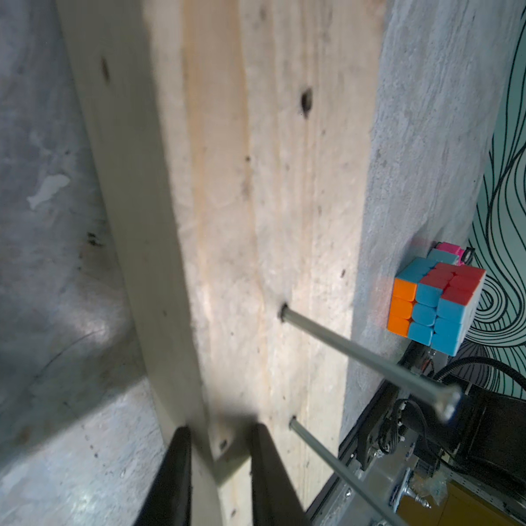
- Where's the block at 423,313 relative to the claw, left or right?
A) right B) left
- A
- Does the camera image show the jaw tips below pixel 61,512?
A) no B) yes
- A
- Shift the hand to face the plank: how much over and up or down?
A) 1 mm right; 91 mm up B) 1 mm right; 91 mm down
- A
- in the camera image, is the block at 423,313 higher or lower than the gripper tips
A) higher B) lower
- A
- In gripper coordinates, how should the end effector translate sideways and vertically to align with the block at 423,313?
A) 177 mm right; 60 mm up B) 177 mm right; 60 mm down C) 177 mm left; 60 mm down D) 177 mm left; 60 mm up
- B
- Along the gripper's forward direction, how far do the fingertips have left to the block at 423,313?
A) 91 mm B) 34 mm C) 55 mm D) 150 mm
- D
